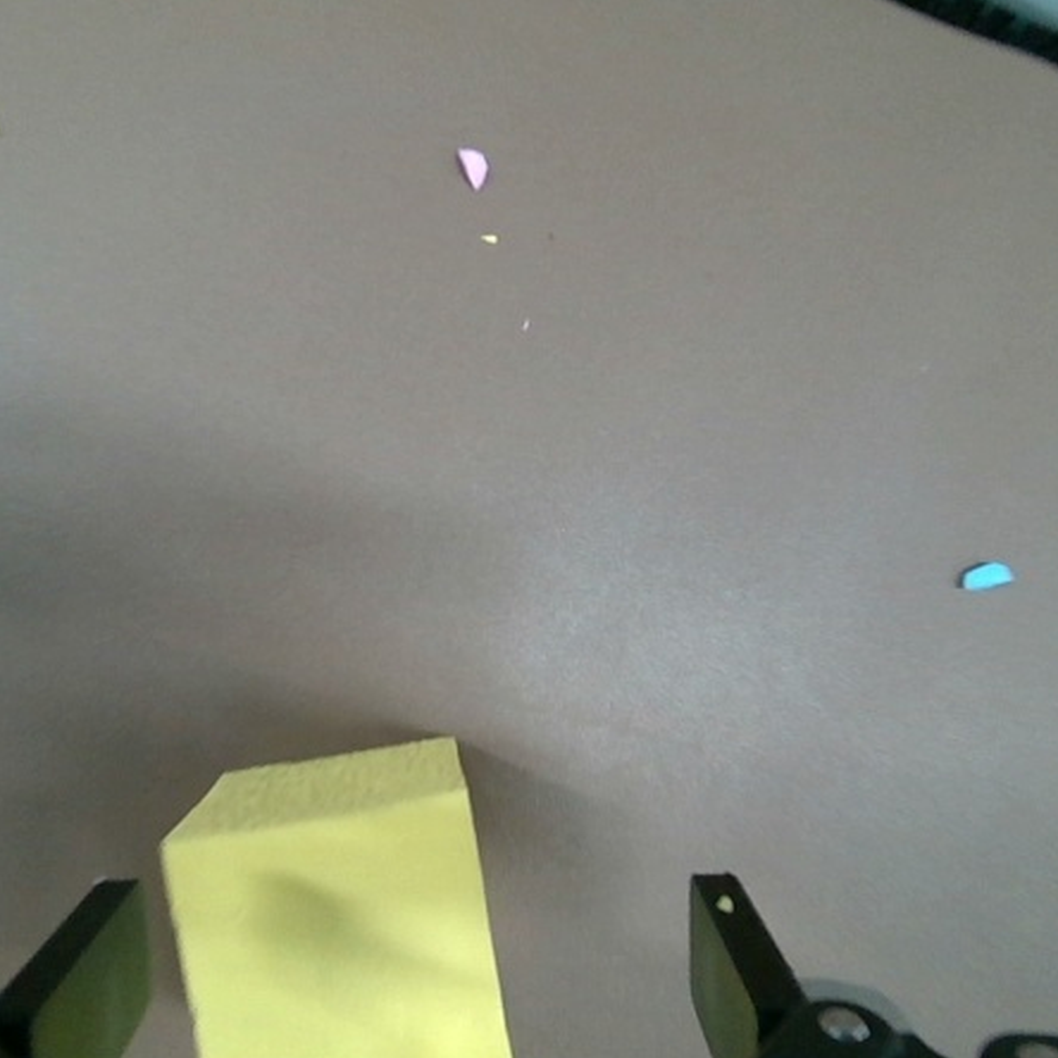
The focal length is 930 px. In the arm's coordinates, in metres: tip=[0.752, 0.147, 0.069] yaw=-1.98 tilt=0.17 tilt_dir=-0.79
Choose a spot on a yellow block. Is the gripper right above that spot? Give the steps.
Yellow block: at (325, 878)
Going straight down, the gripper lands at: (420, 868)
Gap right in the picture ≈ -0.018 m
Gap up in the picture ≈ -0.001 m
Picture right, in the arm's axes = (cos(yaw), sin(yaw)) = (cos(-1.98), sin(-1.98)) = (-0.398, -0.917)
Picture up, in the arm's axes = (-sin(yaw), cos(yaw)) = (0.917, -0.398)
Move = gap right * picture right + gap up * picture up = -0.018 * (-0.398, -0.917) + (-0.001) * (0.917, -0.398) = (0.006, 0.017) m
Target = tip + move = (0.752, 0.147) + (0.006, 0.017) = (0.758, 0.164) m
Length of the move = sqrt(0.006^2 + 0.017^2) = 0.018 m
Lined up (within 0.02 m)? 0.018 < 0.02, so yes
